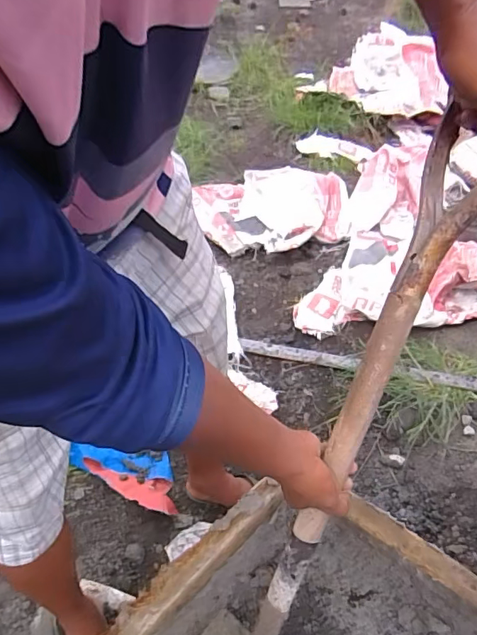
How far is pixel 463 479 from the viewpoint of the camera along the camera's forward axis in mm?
1033

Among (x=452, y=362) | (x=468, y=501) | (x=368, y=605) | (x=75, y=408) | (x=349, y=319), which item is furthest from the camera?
(x=349, y=319)

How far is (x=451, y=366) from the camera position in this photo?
128.8 centimetres

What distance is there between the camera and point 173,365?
363mm

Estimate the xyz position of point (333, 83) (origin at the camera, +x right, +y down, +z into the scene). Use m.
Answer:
(0.509, -1.124, 2.688)

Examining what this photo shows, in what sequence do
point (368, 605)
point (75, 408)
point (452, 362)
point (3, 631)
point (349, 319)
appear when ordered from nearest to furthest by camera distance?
point (75, 408) < point (368, 605) < point (3, 631) < point (452, 362) < point (349, 319)

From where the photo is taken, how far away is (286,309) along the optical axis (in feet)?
5.035

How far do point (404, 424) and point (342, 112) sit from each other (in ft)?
5.822

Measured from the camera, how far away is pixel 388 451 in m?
1.102

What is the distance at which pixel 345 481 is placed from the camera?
53.2 cm

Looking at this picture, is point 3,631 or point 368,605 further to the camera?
point 3,631

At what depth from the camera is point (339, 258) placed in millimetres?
1739

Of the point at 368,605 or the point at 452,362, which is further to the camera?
the point at 452,362

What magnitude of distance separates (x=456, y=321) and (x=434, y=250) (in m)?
1.071

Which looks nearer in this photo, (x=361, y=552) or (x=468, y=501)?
(x=361, y=552)

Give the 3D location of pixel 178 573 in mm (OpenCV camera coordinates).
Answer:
(-94, 408, 701)

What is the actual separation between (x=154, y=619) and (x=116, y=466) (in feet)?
1.682

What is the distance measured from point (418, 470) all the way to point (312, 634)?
498mm

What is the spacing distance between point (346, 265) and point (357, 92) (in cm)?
138.4

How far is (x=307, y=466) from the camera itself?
18.85 inches

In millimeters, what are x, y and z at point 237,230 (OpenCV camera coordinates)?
(15, -273, 1783)

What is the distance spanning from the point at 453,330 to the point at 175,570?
1.108 meters

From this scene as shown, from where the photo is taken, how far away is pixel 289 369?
1.365 meters
